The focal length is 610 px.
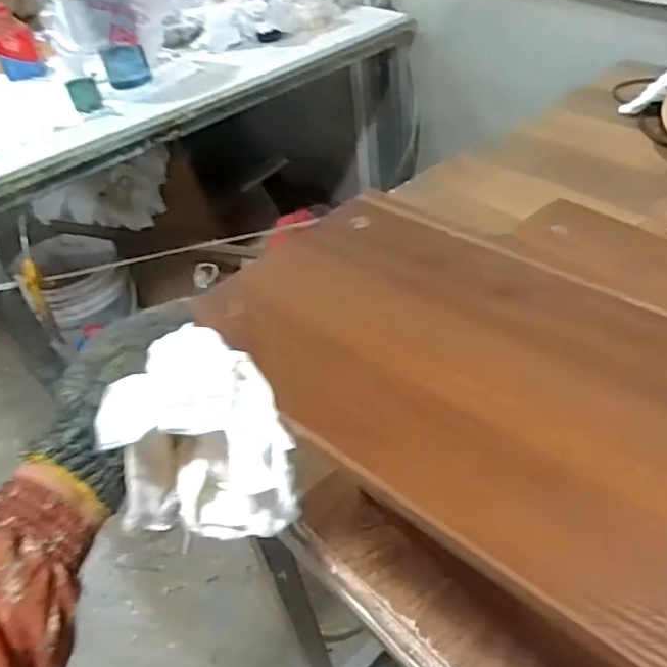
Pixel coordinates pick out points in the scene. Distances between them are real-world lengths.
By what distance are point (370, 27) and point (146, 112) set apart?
64.6 centimetres

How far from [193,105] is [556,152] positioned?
0.72 metres

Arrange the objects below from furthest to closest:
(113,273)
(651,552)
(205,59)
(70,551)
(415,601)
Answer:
(113,273) > (205,59) > (415,601) > (70,551) > (651,552)

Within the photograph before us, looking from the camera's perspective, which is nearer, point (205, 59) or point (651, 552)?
point (651, 552)

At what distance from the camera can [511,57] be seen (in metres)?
1.51

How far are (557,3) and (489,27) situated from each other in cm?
16.7

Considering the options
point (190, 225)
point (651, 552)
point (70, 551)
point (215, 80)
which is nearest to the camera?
point (651, 552)

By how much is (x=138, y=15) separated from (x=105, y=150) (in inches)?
14.21

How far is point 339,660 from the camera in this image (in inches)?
47.84

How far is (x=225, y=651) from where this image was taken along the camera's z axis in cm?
131.7

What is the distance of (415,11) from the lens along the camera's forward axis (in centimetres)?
158.2

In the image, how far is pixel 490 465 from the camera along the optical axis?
0.29 m

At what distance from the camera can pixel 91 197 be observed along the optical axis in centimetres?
159.2

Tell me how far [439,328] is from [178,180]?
1.57 m

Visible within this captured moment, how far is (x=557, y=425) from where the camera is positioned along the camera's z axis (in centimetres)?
30.2

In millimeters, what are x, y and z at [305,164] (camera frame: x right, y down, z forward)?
(-99, -626, 2311)

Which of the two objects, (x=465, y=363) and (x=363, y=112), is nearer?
(x=465, y=363)

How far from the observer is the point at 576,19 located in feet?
4.54

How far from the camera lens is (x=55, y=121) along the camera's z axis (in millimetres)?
1250

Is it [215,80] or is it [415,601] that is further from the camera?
[215,80]

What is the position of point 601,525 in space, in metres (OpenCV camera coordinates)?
(0.119, 0.086, 0.264)

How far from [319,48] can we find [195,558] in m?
1.23

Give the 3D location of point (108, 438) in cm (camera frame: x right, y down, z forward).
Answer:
(-10.7, 5.0, 29.7)
